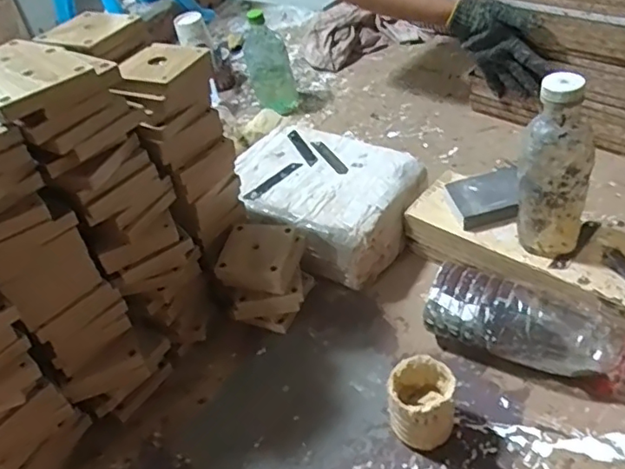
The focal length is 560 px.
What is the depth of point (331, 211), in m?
0.771
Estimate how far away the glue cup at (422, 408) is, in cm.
57.2
